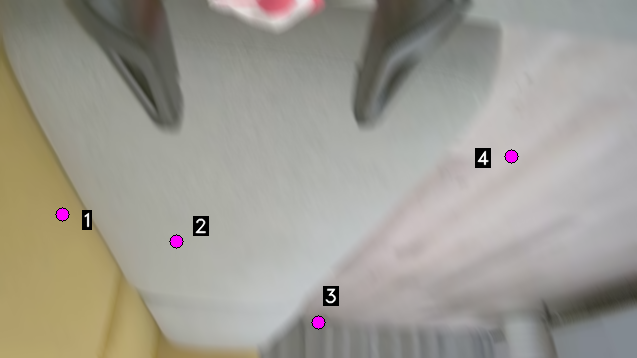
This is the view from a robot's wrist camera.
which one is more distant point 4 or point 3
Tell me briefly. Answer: Point 3 is the farther one.
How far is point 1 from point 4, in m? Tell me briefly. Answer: Approximately 1.12m.
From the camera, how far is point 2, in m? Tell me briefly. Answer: The camera is 0.79m from point 2.
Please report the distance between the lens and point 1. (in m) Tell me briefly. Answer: About 0.70m from the camera.
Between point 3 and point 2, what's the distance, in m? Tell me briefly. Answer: Best guess: 2.83m.
